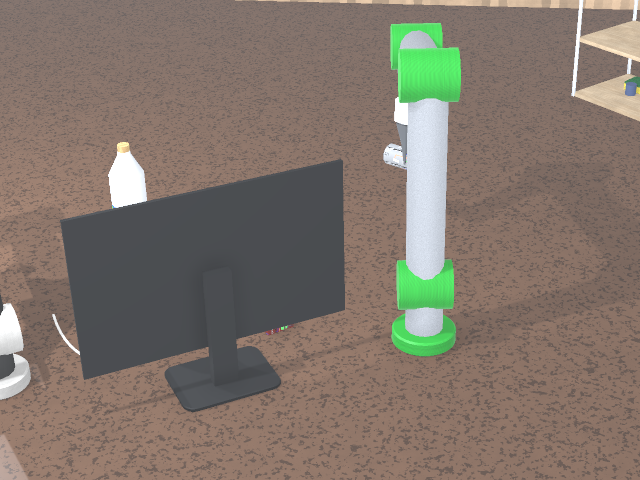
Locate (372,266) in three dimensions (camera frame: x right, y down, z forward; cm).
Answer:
(13.2, 6.7, 292.8)

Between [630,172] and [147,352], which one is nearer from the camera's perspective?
[147,352]

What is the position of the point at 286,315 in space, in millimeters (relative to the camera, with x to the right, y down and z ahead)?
(-72, 163, 2509)

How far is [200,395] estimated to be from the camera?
2451 millimetres

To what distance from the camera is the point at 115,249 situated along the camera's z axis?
7.424 feet

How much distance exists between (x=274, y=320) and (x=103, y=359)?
37.6 cm

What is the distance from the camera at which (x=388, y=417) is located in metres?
2.385

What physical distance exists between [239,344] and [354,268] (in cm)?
42.7

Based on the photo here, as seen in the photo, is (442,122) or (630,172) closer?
(442,122)

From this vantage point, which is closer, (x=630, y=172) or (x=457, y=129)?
(x=630, y=172)

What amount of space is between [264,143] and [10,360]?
135.0cm

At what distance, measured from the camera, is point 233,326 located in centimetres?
242.9

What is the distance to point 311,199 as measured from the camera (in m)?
2.407

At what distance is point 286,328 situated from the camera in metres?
2.683

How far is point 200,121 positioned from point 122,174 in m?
0.951

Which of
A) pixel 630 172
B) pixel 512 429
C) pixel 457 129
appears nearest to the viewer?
pixel 512 429

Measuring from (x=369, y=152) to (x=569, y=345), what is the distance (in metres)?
1.137

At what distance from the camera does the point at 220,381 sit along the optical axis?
247.7 cm

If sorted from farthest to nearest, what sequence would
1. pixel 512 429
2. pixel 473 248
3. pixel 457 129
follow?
pixel 457 129
pixel 473 248
pixel 512 429

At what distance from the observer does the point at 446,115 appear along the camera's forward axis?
236.8 centimetres

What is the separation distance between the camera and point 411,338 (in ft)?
8.451

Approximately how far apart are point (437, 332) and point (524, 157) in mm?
1056

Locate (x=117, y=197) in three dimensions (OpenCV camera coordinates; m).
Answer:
(-0.502, -0.105, 2.888)
